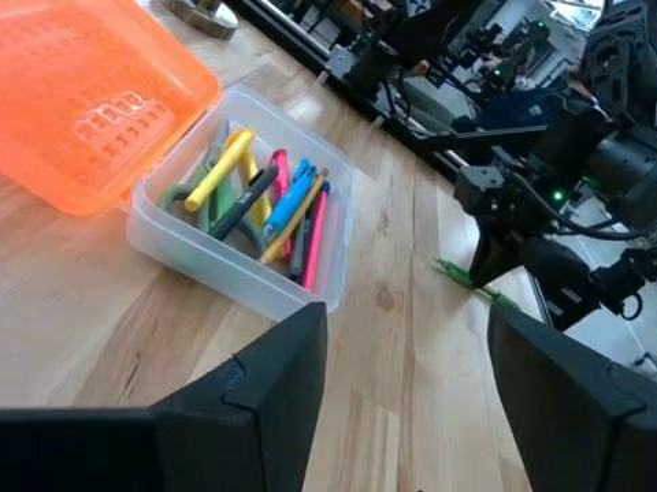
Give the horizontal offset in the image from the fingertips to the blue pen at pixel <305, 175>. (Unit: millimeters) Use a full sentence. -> The horizontal offset in the image from the tool tip to the blue pen at pixel <305, 175> is 69 mm to the left.
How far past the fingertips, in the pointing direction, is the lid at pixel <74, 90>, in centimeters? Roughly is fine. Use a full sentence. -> The remaining forward travel before the fingers are even with the lid at pixel <74, 90> is 21 cm.
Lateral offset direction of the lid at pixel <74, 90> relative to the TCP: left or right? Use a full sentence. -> From the hand's current position, the lid at pixel <74, 90> is to the left.
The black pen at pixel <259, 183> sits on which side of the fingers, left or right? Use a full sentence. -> Compared with the jaws, the black pen at pixel <259, 183> is off to the left.
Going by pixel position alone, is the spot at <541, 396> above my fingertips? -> No.
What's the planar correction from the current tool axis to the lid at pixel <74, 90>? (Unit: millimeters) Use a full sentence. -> Aligning the claw with the lid at pixel <74, 90> in the tool frame takes 210 mm to the left and 56 mm up.
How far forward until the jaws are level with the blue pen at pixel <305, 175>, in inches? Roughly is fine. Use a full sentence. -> Measured along the approach axis, the fingertips are short of the blue pen at pixel <305, 175> by 11 in.
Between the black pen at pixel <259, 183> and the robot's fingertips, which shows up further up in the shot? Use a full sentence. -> The black pen at pixel <259, 183> is further up in the shot.
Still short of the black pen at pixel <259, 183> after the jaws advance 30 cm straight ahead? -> No.
